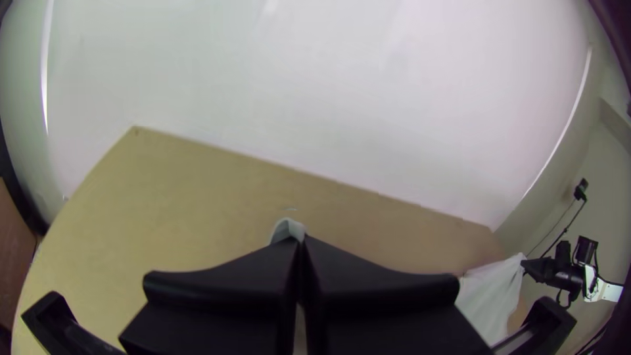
<question>Which is further into the scene, pixel (147, 242) or pixel (156, 111)?</question>
<answer>Pixel (156, 111)</answer>
<question>In this image, is pixel (232, 12) over 20 cm away from the camera?</question>
<answer>Yes</answer>
<question>Verify: pixel (453, 68) has smaller depth from the camera than pixel (407, 193).</question>
<answer>Yes</answer>
<question>Give me the depth of pixel (373, 144). Round it.</question>
<answer>~46 cm</answer>
<question>Distance of pixel (235, 160) from the lens? Round it.</question>
<answer>~42 cm</answer>
<question>How far are pixel (235, 160) and pixel (373, 144) from each other? Round it.</question>
<answer>~28 cm</answer>
<question>Please estimate how far pixel (232, 12) lies from pixel (147, 242). Round it.</question>
<answer>~36 cm</answer>
